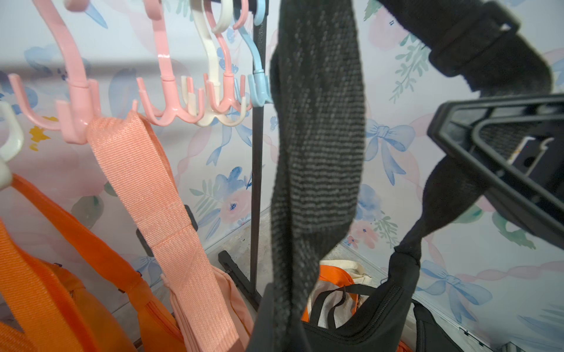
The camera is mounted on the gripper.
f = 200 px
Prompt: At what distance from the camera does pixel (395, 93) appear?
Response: 46.9 cm

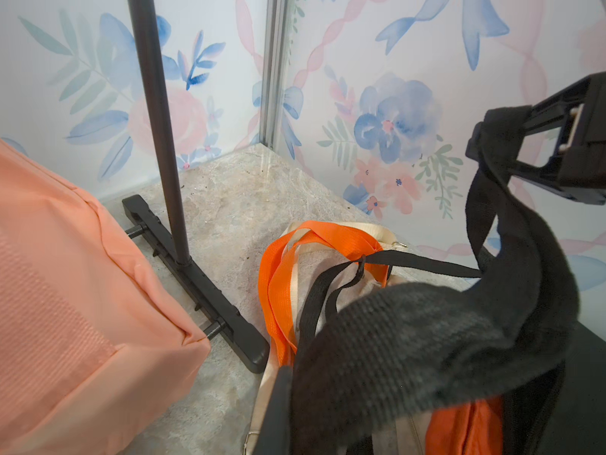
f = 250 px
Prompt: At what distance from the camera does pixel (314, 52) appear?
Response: 50.1 cm

